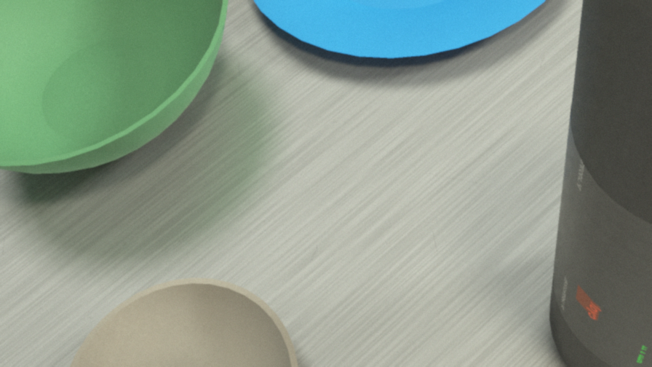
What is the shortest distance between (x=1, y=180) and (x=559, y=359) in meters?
0.330

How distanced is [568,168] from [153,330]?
8.97 inches

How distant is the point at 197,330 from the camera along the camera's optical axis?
417 mm

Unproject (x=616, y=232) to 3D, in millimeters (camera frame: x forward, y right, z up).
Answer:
(262, 90, -15)

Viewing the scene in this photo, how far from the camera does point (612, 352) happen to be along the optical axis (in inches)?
12.95

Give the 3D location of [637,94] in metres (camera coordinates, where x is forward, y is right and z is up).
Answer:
(0.208, 0.077, 0.022)

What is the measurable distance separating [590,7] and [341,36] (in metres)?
0.291

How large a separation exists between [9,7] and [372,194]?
266mm

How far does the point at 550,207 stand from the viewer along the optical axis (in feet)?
1.401

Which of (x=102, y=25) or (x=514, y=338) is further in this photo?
(x=102, y=25)

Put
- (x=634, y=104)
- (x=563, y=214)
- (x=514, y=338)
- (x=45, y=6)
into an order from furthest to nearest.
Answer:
1. (x=45, y=6)
2. (x=514, y=338)
3. (x=563, y=214)
4. (x=634, y=104)

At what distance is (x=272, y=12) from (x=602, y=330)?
28.7 centimetres

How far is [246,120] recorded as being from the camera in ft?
1.613

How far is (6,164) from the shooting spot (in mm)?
425

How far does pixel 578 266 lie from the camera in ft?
1.000

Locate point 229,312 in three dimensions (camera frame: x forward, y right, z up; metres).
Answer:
(0.411, -0.047, -0.063)

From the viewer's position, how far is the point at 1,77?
20.61 inches

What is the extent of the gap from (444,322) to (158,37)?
0.261 meters

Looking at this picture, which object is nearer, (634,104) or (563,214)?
(634,104)

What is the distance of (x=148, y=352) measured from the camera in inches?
16.38

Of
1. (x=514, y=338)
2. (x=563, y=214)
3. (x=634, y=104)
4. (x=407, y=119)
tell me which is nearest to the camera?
(x=634, y=104)

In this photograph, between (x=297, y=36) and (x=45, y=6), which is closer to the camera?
(x=297, y=36)

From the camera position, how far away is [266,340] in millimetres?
399
